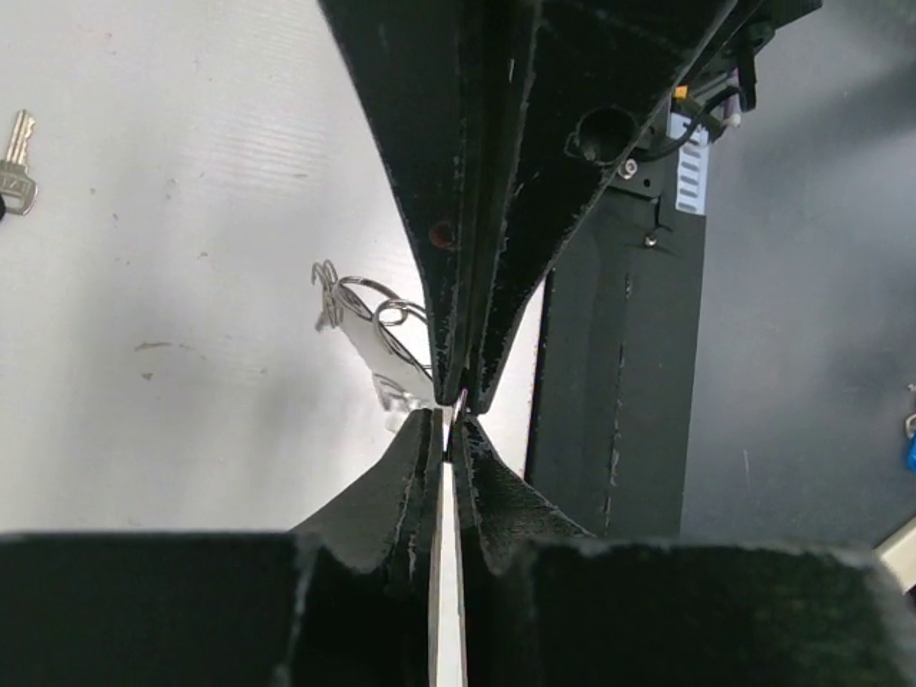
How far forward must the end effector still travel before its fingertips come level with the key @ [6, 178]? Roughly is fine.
The gripper's remaining advance to be level with the key @ [6, 178] is 18 centimetres.
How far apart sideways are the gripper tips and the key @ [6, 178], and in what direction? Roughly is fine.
The arm's lateral step to align the jaws with the key @ [6, 178] is 22 centimetres left.
